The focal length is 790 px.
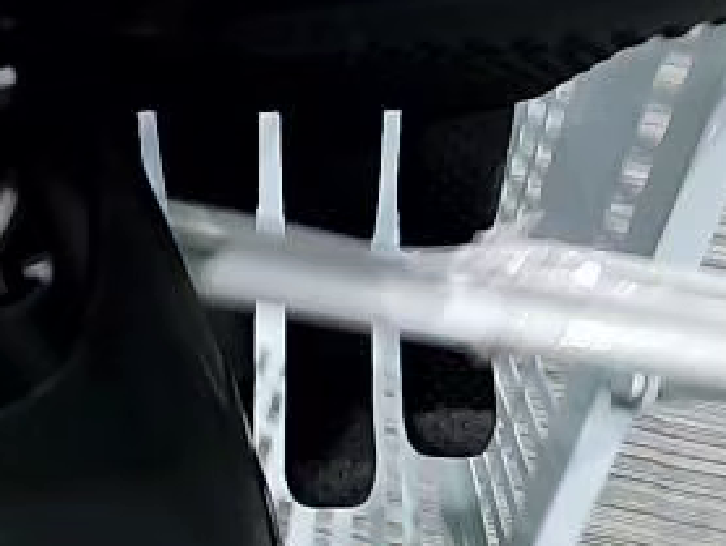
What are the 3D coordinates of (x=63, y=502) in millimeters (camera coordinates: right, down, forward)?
(-23, 18, 58)

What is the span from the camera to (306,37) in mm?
57

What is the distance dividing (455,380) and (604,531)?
639mm

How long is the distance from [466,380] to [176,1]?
0.274 feet

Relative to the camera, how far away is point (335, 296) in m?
0.110

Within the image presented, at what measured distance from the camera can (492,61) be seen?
71mm

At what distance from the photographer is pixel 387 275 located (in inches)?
4.49

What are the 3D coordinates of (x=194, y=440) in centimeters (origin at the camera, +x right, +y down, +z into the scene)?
(-1.4, 1.4, 6.4)

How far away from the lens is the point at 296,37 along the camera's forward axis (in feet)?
0.188

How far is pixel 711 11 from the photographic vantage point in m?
0.066

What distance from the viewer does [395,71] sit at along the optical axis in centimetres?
7.0

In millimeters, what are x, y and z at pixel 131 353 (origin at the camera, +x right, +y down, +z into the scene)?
(-18, 6, 58)

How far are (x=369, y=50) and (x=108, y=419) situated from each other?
3.4cm

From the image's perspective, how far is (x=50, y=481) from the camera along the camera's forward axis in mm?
56

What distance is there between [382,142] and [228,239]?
2.6 centimetres

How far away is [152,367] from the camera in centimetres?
5.9
